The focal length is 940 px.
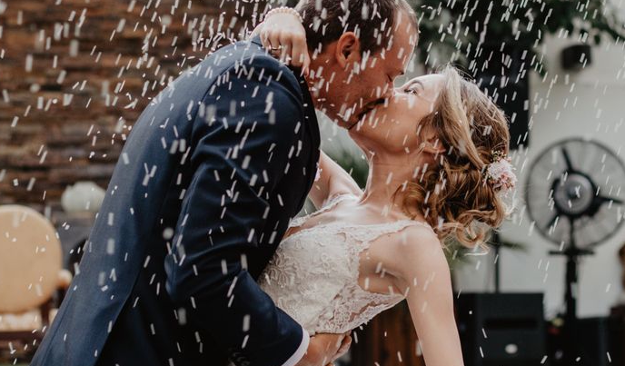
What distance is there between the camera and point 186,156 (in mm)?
1536

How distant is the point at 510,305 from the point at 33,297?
147 inches

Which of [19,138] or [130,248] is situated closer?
[130,248]

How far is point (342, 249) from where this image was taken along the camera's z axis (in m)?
2.05

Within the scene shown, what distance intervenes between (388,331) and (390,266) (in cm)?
578

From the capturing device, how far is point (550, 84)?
9.26 metres

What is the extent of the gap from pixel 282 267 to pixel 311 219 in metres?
0.25

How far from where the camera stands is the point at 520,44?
27.7ft

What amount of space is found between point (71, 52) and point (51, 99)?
45cm

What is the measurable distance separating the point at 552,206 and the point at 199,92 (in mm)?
6760

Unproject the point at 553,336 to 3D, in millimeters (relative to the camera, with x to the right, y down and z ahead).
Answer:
(2113, 1344, 8280)

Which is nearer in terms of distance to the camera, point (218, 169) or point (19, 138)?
point (218, 169)

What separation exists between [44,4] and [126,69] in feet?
2.95

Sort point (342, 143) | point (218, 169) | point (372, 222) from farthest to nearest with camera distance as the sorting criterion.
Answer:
point (342, 143), point (372, 222), point (218, 169)

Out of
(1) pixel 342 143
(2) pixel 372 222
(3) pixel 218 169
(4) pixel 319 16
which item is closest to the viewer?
(3) pixel 218 169

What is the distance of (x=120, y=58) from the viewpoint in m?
8.15

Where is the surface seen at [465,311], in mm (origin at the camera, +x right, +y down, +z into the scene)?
(1252, 1047, 7739)

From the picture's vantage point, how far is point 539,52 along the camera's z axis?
8539mm

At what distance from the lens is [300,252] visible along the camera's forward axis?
205 cm

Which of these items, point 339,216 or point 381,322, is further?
point 381,322

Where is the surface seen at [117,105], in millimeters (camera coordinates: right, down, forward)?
(-1660, -658, 8060)

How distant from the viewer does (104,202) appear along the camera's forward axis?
1.68m

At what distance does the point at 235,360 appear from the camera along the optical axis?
162 cm
